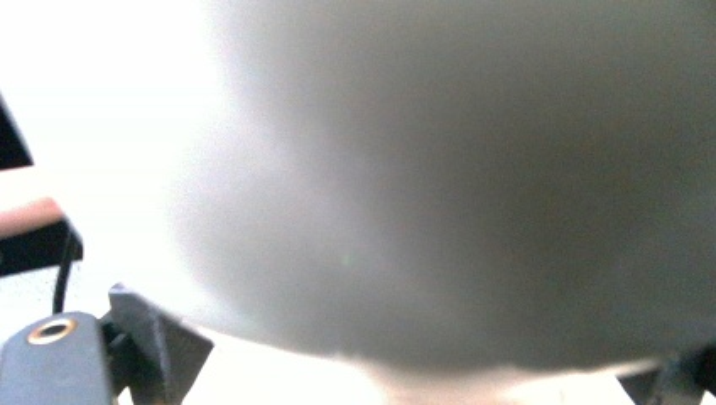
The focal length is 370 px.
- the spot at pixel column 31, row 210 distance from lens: 34.0 centimeters
